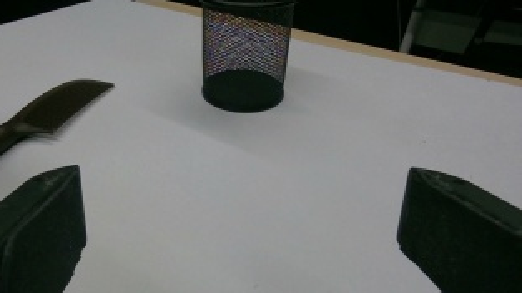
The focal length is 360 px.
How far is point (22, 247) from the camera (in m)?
0.064
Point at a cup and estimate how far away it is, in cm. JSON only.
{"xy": [246, 5], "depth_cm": 27.6}
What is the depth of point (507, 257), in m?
0.063
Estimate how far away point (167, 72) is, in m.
0.409
